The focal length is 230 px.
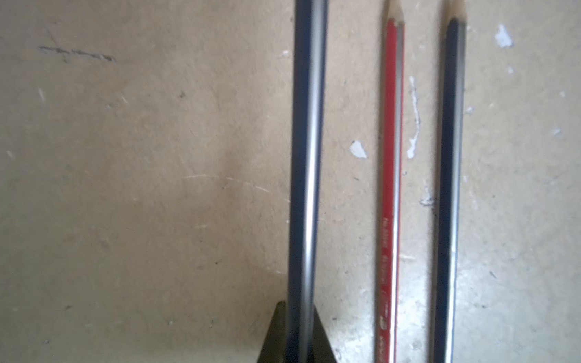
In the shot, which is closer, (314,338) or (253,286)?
(314,338)

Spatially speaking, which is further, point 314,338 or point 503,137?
point 503,137

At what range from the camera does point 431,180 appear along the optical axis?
0.09 meters

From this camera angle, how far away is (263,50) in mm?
94

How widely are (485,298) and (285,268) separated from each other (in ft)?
0.28

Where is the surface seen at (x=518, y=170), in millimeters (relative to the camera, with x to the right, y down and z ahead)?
(94, -4, 94)

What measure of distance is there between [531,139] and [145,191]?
0.16 meters

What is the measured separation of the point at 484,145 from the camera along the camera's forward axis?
9.3cm

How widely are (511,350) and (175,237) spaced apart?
5.95 inches

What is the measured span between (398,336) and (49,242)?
15.3 cm

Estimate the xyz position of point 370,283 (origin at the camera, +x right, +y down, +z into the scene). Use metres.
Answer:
(0.034, 0.040, 0.096)

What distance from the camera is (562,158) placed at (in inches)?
3.67

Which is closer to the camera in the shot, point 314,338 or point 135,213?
point 314,338

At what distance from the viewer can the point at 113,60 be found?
0.313 feet

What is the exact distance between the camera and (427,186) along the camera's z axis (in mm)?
94

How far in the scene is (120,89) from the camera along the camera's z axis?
3.77 inches

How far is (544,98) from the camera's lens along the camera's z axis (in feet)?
0.30
